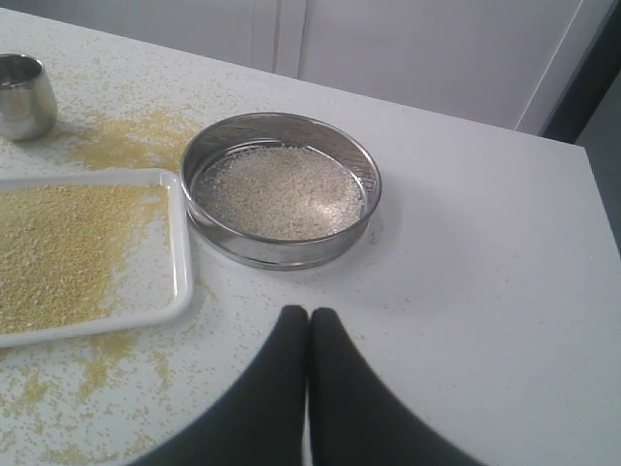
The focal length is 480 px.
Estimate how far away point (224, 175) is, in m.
0.535
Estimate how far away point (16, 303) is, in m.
0.397
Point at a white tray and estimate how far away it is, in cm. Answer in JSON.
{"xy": [176, 276], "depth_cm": 43.7}
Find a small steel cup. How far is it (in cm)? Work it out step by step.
Pixel: (29, 111)
Opposite edges: (28, 56), (28, 139)
Apparent span = 139 − 56 = 83 px
True span ≈ 8.9 cm
Depth = focal length × true span / apparent span = 480 × 8.9 / 83 = 51.5 cm
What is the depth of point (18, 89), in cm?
48.8
